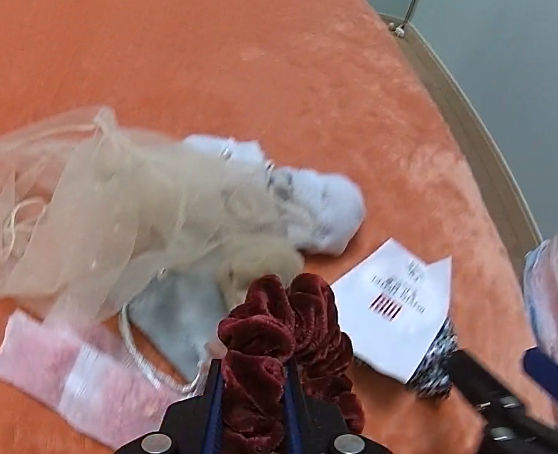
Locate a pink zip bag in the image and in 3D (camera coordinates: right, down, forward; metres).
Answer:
[81, 375], at (-0.097, 0.071, 0.162)

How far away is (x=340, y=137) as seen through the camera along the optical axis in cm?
33.8

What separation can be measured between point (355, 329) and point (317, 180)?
9.5cm

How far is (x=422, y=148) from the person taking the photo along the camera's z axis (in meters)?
0.364

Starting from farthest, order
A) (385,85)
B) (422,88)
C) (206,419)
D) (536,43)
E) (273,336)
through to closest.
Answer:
(536,43) > (422,88) > (385,85) > (273,336) > (206,419)

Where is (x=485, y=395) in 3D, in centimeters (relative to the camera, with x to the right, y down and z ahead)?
(9.1, 6.9, 13.8)

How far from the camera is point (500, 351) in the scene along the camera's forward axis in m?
0.248

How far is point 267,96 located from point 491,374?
29.2cm

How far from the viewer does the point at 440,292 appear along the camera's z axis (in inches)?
9.09

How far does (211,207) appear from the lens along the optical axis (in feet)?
0.643

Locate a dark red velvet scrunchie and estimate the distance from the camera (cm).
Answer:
[314,314], 13.0 cm

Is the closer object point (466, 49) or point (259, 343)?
point (259, 343)

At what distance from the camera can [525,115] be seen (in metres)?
1.148

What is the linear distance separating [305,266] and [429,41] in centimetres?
190.7

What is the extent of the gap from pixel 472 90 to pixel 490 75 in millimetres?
123

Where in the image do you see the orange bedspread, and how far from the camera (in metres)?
[125, 36], 0.366 metres

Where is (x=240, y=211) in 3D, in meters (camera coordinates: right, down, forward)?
(-0.020, -0.008, 0.202)

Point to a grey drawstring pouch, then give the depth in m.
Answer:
(182, 319), 0.197 m

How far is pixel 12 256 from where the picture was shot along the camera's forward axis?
0.556 ft

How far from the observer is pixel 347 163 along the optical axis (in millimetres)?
319

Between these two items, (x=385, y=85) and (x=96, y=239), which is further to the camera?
(x=385, y=85)

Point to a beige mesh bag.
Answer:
(101, 219)
